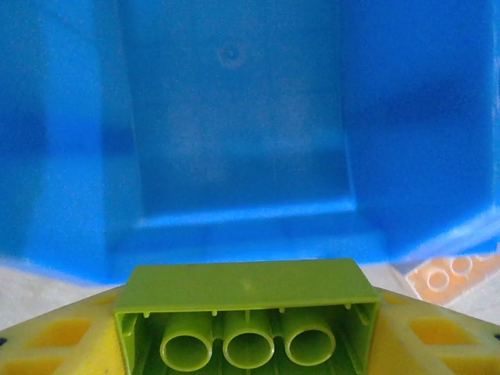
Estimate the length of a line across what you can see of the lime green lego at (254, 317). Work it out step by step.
Real size ≈ 6.5 cm
Opposite edges: (115, 317), (376, 317)
Size in pixels = 376 - 115 = 261 px
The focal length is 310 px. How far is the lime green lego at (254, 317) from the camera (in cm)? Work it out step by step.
Depth = focal length · real size / size in pixels = 310 · 6.5 / 261 = 7.7 cm
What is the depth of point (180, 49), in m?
0.18
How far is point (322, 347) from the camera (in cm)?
8.1
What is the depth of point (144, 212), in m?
0.18
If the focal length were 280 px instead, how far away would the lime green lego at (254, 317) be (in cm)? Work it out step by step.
Depth = focal length · real size / size in pixels = 280 · 6.5 / 261 = 7.0 cm
